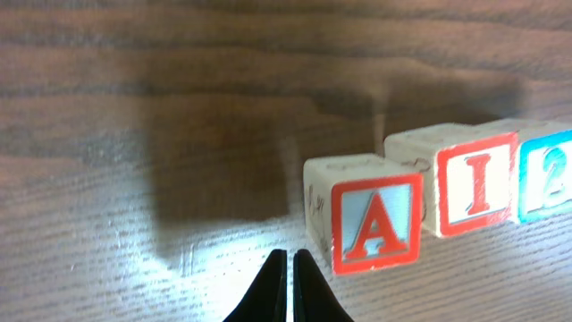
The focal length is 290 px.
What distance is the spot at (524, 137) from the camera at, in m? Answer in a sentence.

From the lens, the spot at (524, 137) is about 0.094 metres away.

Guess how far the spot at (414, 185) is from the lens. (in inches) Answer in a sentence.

From the viewpoint of this photo, the spot at (414, 185) is 3.5 inches away.

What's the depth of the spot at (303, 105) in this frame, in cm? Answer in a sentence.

The range from the camera to the spot at (303, 105) is 10.5 centimetres.

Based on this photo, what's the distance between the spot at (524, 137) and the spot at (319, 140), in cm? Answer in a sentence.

The vector from the spot at (524, 137) to the spot at (319, 140) has a length of 6.7 centimetres.

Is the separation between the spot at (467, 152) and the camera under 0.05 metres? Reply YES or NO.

NO

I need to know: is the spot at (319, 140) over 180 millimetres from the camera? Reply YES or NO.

NO

